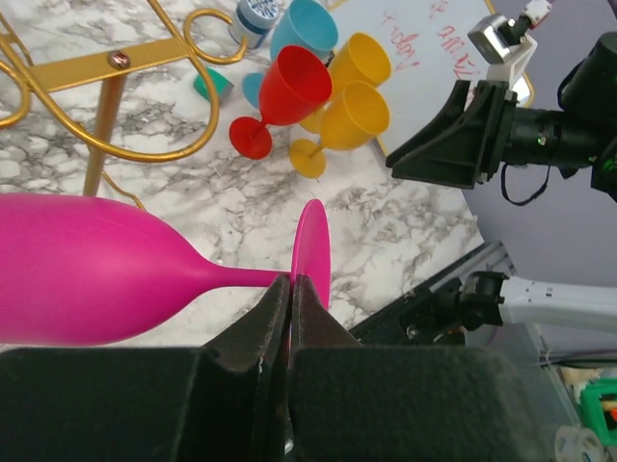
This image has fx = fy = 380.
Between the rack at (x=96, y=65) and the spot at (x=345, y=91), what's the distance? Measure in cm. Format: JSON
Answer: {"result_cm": 40.8}
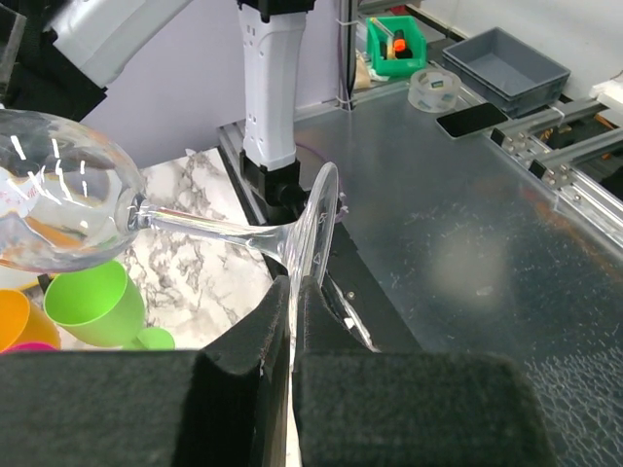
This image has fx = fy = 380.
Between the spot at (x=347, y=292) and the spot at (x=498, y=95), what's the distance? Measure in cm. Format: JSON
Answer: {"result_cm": 208.0}
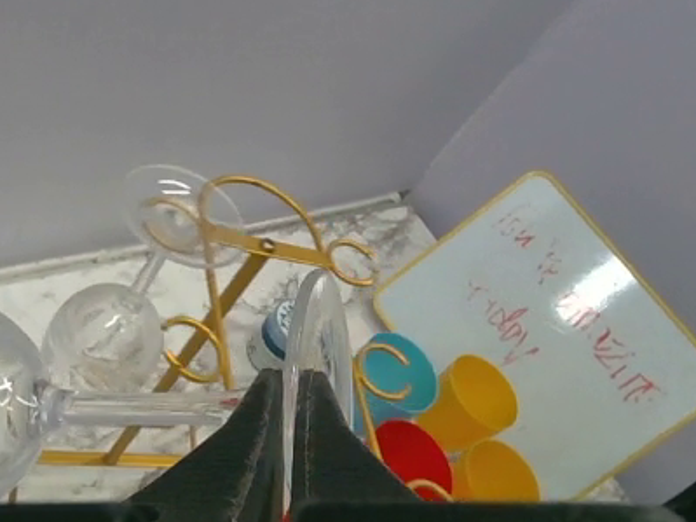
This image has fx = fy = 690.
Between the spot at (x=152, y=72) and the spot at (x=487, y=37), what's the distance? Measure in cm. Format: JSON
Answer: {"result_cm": 47.5}
